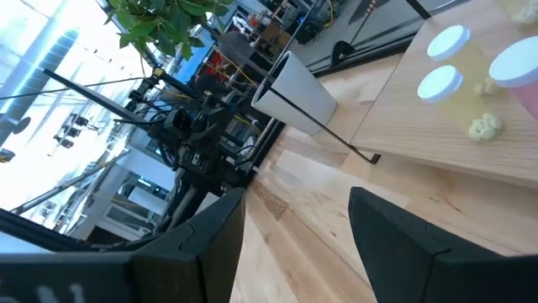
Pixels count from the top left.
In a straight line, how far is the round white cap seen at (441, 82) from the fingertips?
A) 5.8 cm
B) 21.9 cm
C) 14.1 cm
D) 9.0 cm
C
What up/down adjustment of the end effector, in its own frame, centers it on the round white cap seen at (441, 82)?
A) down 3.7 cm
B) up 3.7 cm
B
